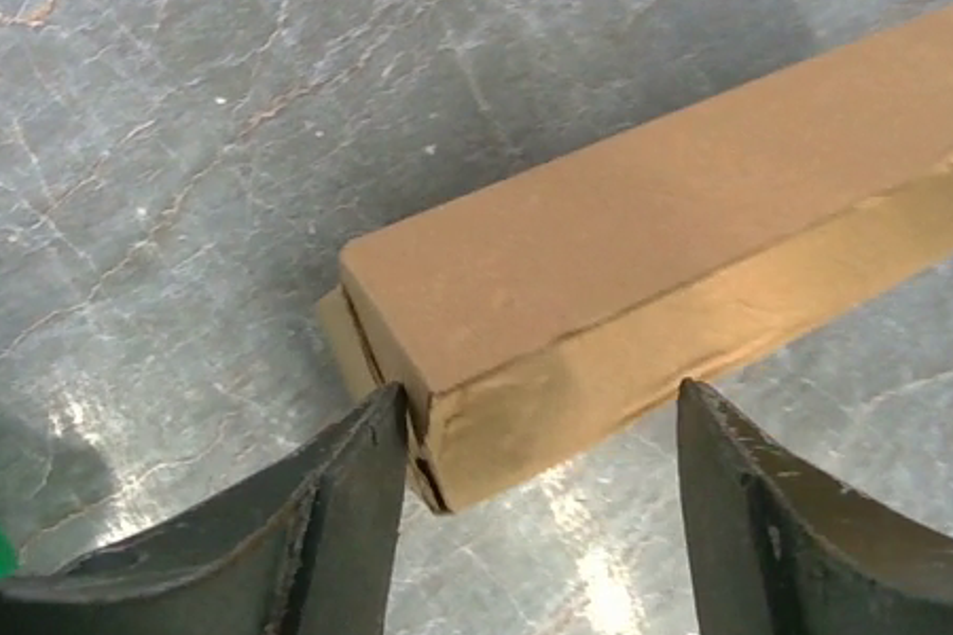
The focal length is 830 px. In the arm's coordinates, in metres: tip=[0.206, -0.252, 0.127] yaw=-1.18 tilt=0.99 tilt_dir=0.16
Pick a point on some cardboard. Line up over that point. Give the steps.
Cardboard: pixel (543, 307)
Where the gripper would land: (523, 406)
Gap right in the picture ≈ 0.002 m
Gap up in the picture ≈ 0.019 m
Picture right, in the arm's axes = (cos(yaw), sin(yaw)) = (cos(-1.18), sin(-1.18)) = (0.381, -0.925)
Picture up, in the arm's axes = (-sin(yaw), cos(yaw)) = (0.925, 0.381)
Move = gap right × picture right + gap up × picture up = 0.002 × (0.381, -0.925) + 0.019 × (0.925, 0.381) = (0.018, 0.005) m
New position = tip + move = (0.206, -0.252) + (0.018, 0.005) = (0.224, -0.247) m
Length of the move = √(0.018² + 0.005²) = 0.019 m
Lined up before moving (within 0.02 m)? 0.019 < 0.02, so yes
